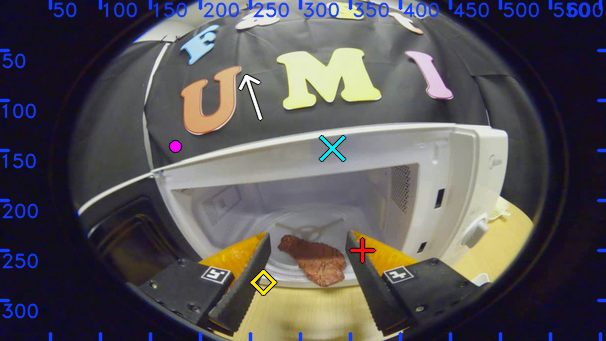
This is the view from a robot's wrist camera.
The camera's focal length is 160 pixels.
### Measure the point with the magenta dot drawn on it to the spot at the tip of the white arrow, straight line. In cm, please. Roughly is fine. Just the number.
46

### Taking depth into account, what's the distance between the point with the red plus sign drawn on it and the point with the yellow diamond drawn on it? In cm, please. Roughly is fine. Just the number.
22

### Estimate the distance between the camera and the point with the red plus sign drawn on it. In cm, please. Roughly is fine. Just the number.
10

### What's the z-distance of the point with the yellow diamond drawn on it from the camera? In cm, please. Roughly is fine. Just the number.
21

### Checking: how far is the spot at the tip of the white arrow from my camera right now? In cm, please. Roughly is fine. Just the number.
50

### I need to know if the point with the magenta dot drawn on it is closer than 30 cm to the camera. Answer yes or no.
No.

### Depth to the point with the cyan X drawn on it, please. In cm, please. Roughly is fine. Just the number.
10

